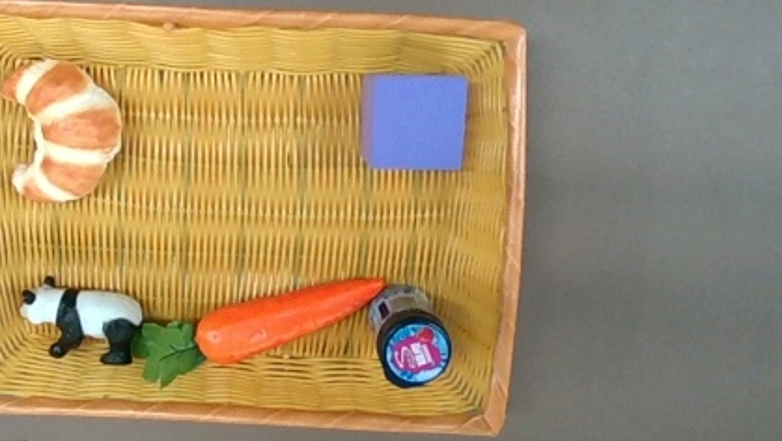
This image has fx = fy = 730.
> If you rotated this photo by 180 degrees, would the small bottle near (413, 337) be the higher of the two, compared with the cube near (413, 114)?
Yes.
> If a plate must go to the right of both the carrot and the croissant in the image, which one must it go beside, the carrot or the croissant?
The carrot.
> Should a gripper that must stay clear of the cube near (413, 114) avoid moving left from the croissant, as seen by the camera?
No.
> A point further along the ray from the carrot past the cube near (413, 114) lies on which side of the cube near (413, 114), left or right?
Right.
